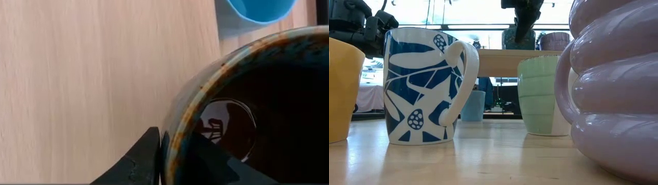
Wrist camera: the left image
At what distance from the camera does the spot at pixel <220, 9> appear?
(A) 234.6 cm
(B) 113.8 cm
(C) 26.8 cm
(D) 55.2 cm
C
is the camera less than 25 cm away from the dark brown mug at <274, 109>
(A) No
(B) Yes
B
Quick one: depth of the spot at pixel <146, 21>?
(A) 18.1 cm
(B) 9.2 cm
A
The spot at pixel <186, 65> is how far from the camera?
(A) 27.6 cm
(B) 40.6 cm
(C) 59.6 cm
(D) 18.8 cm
D
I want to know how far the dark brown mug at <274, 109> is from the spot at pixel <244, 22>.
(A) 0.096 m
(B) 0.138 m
B
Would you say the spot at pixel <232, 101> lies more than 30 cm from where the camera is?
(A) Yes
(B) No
B
